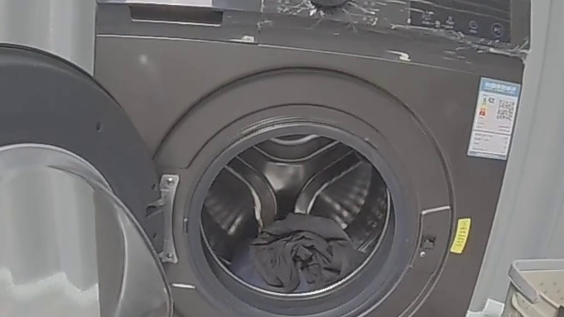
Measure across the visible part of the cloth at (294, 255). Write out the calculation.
Actual size ≈ 17.3 cm
Endpoints: (258, 271), (346, 233)
Apparent size = √((346 - 258)² + (271 - 233)²) = 96 px
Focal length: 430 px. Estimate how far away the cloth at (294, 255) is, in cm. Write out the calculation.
Distance from the camera = focal length · actual size / apparent size = 430 · 17.3 / 96 = 77.5 cm
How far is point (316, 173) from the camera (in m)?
0.881
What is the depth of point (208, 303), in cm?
64.7
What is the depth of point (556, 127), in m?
1.119
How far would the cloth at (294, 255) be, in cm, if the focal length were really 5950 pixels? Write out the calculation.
Distance from the camera = focal length · actual size / apparent size = 5950 · 17.3 / 96 = 1072.2 cm
